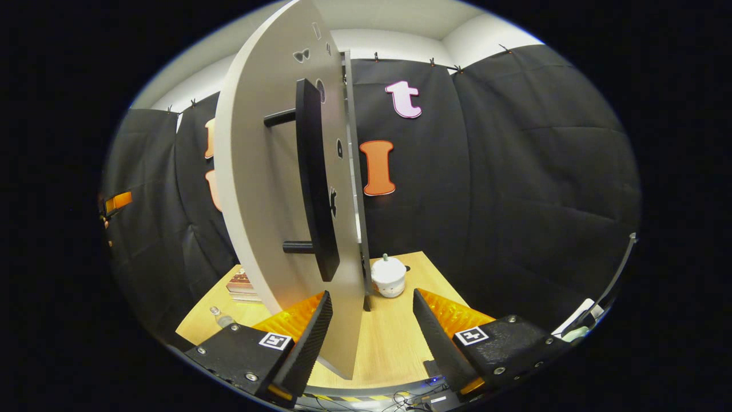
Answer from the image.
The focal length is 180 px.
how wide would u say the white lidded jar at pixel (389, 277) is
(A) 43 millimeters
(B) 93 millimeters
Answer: (A) 43 millimeters
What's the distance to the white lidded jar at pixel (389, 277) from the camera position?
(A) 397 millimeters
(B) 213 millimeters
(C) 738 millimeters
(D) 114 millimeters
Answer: (B) 213 millimeters
